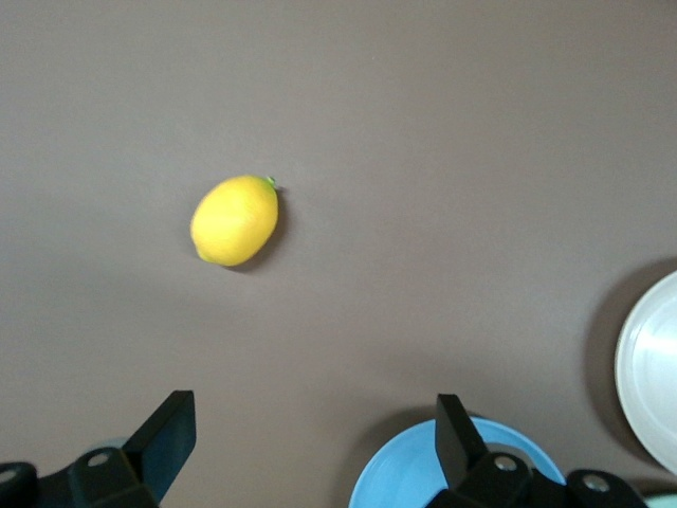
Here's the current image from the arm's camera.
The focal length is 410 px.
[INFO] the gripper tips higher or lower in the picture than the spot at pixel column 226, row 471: higher
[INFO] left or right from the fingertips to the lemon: left
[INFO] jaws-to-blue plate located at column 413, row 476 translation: right 75 millimeters, down 153 millimeters, forward 193 millimeters
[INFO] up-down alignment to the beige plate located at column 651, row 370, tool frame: down 56 millimeters
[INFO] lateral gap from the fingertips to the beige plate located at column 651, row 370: right 287 millimeters
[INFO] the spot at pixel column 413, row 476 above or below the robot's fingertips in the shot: below
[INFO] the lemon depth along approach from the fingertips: 181 millimeters
